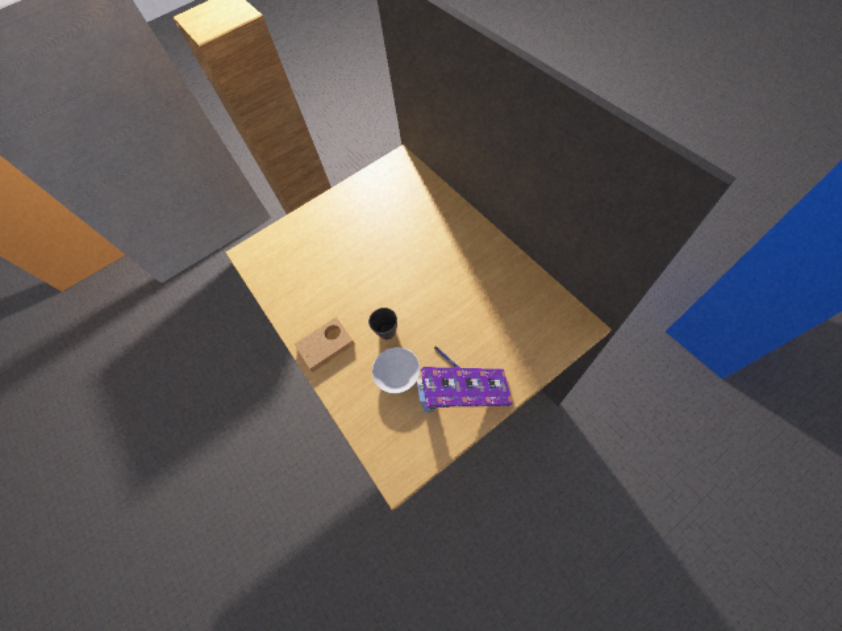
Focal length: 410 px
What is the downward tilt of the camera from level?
about 63 degrees
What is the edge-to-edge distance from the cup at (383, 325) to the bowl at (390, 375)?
about 3.6cm
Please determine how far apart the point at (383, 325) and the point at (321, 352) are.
about 19.4cm
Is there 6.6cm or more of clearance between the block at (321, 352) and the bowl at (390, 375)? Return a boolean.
true
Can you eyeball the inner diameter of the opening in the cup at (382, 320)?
about 7.6cm
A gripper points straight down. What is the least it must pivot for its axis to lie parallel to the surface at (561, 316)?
about 90 degrees
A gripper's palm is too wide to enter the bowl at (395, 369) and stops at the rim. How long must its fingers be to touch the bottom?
about 4.1cm
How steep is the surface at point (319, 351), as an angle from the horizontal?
about 1 degree
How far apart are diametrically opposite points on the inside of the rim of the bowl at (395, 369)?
about 12.7cm
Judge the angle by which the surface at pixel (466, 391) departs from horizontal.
about 30 degrees
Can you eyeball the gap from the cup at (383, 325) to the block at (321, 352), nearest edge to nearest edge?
about 6.7cm
